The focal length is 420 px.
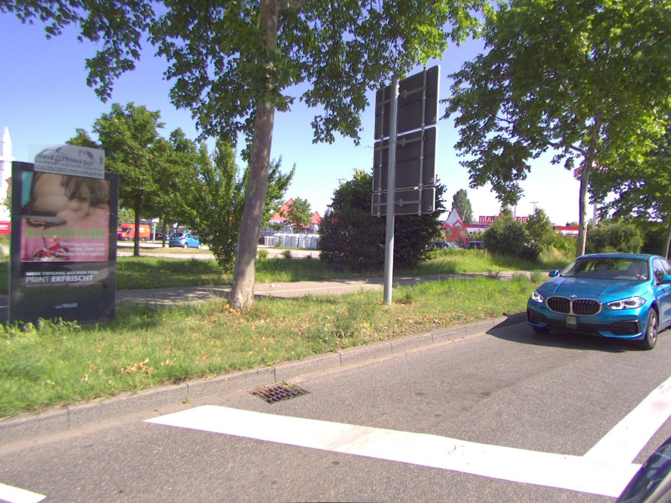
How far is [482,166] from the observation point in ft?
56.2

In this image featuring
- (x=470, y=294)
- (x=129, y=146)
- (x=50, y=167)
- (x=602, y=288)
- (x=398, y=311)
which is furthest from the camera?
(x=129, y=146)

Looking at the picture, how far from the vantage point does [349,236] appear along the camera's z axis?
60.8 feet

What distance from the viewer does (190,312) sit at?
6548 mm

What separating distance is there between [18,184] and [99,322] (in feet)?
7.28

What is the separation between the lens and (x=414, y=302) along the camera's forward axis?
9716 mm

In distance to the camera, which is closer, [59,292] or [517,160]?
[59,292]

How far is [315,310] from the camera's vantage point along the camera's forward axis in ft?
26.3

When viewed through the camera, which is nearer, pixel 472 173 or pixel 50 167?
pixel 50 167

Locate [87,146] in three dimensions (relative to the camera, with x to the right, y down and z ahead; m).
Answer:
(-10.76, -4.40, 17.97)

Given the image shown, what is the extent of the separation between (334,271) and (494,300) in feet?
29.1

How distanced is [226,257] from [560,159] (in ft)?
50.4

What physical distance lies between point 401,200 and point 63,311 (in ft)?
21.4

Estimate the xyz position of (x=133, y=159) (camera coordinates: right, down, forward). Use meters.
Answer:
(-9.22, -4.05, 18.92)

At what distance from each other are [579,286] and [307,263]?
14.7m

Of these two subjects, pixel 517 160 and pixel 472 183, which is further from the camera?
pixel 517 160

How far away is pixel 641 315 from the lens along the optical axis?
6.19m

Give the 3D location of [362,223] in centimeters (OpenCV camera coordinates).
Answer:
(118, -119, 1834)

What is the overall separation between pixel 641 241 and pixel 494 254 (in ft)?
80.0

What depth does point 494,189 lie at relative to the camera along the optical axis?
19.6m

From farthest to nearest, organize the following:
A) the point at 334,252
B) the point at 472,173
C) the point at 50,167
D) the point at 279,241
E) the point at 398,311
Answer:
the point at 279,241
the point at 334,252
the point at 472,173
the point at 398,311
the point at 50,167

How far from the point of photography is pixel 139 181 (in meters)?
18.6

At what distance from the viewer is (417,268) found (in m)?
20.7
